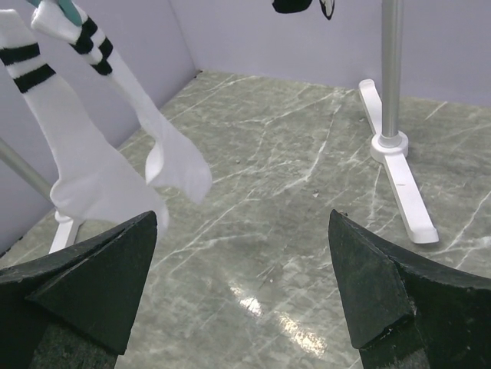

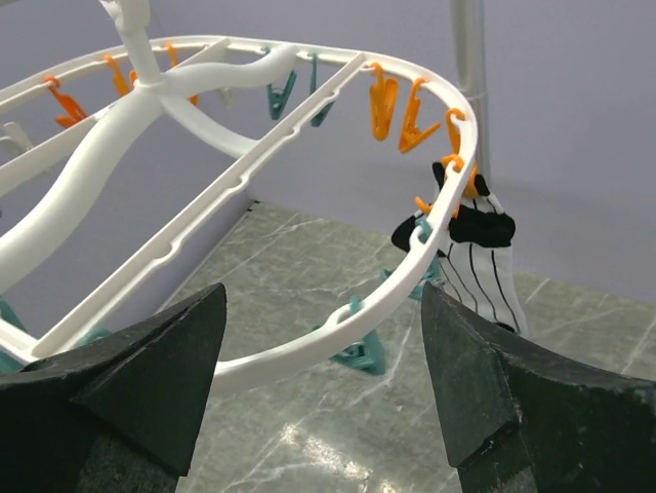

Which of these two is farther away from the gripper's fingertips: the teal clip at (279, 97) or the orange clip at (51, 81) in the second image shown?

orange clip

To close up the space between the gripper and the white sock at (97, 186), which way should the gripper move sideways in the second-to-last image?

left

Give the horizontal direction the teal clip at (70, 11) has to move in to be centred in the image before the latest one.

right

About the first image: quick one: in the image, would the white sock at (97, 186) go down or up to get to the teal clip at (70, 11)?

up

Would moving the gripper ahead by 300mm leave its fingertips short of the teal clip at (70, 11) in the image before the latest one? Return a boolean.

false

